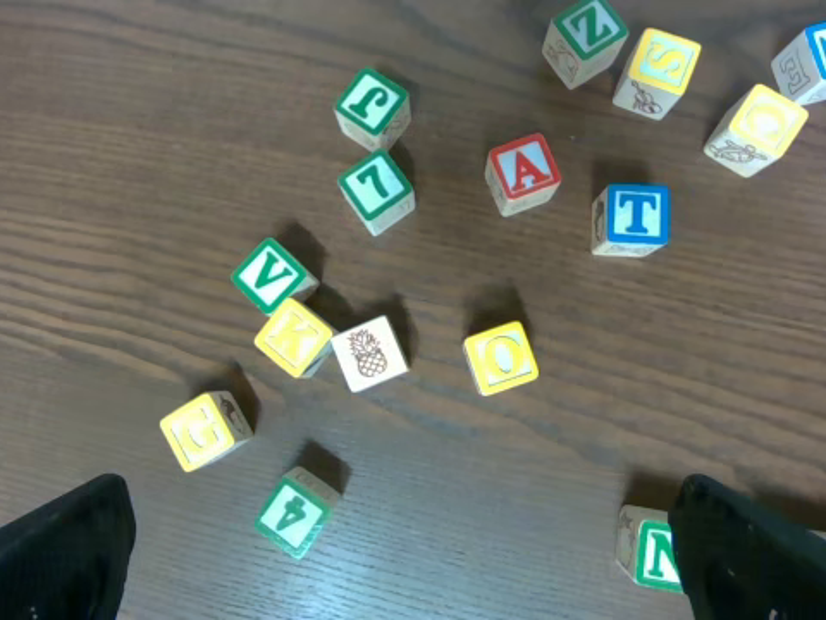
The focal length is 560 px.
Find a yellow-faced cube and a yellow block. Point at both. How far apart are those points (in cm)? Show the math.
Yellow-faced cube: at (498, 350), depth: about 27.5 cm
Yellow block: at (665, 52), depth: about 28.6 cm
Difference across the image: about 17.7 cm
Depth difference = 28.6 - 27.5 = 1.1 cm
Distance = sqrt(difference across the image^2 + depth difference^2) = sqrt(17.7^2 + 1.1^2) = 17.7 cm
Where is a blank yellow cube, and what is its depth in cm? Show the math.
Pixel: (207, 429)
Opposite edges: (171, 449), (238, 410)
Size in the image = sqrt((238 - 171)^2 + (449 - 410)^2) = 78 px
Real size: about 3.7 cm
Depth = focal length * real size / size in the image = 560 * 3.7 / 78 = 26.6 cm
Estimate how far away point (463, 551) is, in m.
0.293
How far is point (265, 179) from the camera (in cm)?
32.7
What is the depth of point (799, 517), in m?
0.283
